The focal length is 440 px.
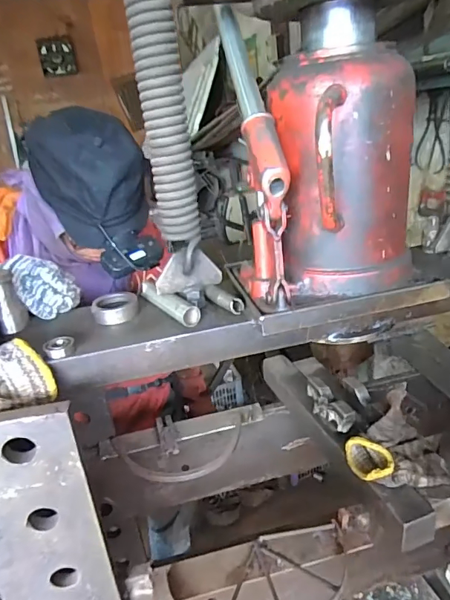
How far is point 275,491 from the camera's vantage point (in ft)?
5.830

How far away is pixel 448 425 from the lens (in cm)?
102.2

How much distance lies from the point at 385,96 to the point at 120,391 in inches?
30.70

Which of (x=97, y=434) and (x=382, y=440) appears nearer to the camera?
(x=382, y=440)

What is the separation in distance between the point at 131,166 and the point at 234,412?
0.464 metres

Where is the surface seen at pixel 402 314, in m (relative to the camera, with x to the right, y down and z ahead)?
(0.234, 0.019, 0.579)

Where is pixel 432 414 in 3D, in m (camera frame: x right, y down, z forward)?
(0.484, 0.268, 1.027)

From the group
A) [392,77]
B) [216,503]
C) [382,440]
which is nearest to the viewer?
[392,77]

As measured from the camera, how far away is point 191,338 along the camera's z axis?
518 millimetres

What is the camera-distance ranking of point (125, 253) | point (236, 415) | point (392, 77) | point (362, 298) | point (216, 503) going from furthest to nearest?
1. point (216, 503)
2. point (236, 415)
3. point (125, 253)
4. point (362, 298)
5. point (392, 77)

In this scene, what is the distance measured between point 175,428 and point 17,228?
1.524 ft

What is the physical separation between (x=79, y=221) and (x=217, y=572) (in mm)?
522

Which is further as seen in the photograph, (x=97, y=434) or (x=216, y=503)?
(x=216, y=503)

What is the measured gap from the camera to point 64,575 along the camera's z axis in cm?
51.0

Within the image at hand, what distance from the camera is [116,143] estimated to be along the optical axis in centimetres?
66.4

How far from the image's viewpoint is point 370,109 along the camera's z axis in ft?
1.516

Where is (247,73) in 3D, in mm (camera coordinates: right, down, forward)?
(26, -261, 506)

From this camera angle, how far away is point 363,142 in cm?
47.2

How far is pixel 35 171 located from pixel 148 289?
0.264 metres

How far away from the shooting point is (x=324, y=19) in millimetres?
478

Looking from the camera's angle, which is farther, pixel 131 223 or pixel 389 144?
pixel 131 223

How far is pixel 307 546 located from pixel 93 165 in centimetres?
60.1

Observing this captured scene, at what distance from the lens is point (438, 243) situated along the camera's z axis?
2.113 feet
